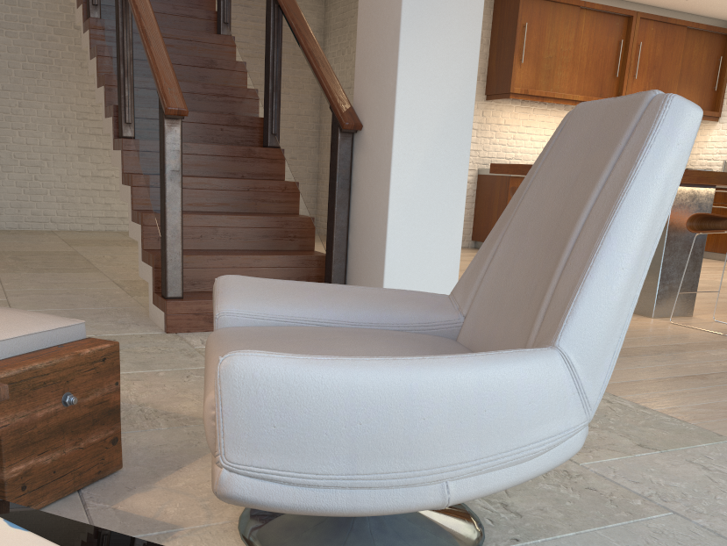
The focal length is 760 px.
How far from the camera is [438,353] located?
175 centimetres

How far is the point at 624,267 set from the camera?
4.87 ft

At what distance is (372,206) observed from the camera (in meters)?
3.95

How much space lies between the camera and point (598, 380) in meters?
1.48

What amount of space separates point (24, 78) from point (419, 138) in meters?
6.02

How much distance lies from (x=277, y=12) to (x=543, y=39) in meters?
4.77

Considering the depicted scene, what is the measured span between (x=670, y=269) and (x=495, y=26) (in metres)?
4.78

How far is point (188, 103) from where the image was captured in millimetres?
5131

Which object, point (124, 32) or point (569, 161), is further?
point (124, 32)

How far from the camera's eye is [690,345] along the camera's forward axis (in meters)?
4.18

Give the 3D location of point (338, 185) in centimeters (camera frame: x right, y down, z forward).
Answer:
(-13, -45, 410)

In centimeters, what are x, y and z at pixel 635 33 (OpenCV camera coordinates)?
(311, -270, 938)

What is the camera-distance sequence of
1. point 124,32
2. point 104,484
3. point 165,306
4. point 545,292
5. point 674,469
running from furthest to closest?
point 124,32
point 165,306
point 674,469
point 104,484
point 545,292

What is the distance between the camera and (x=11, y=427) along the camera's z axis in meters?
1.64

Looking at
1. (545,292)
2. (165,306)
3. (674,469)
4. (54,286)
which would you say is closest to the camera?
(545,292)

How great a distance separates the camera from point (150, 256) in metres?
3.97

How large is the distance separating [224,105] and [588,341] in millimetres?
4196

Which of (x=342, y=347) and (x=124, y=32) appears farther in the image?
(x=124, y=32)

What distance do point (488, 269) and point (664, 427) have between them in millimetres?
1197

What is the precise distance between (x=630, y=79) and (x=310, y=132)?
20.4 feet

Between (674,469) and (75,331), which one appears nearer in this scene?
(75,331)

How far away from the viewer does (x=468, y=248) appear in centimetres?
917

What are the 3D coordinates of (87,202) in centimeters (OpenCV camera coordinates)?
(-309, -78, 871)
